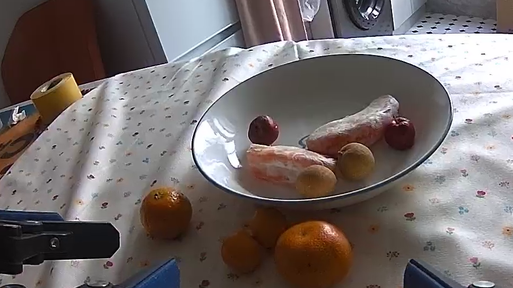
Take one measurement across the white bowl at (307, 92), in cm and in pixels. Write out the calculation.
Actual span ≈ 19.9 cm
Edges: (192, 152), (451, 113)
Span in the image = √((451 - 192)² + (152 - 113)²) = 262 px
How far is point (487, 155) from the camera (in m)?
0.284
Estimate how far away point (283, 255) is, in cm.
21.5
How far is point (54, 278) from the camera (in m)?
0.263
